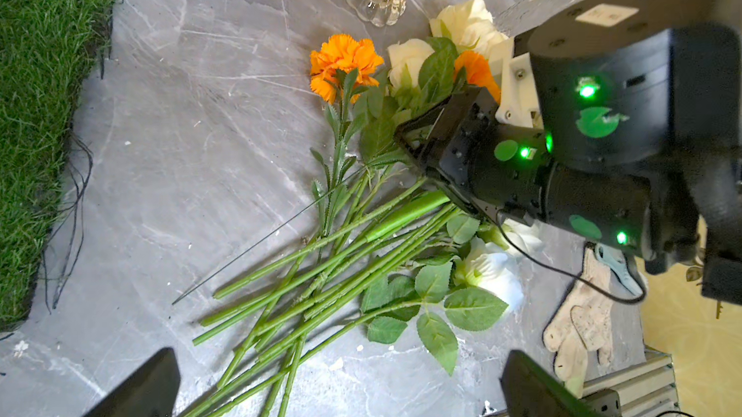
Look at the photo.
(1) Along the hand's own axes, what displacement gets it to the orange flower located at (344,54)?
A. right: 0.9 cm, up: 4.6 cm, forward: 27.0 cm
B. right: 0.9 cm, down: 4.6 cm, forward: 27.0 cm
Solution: A
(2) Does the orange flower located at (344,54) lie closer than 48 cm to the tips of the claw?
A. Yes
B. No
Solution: A
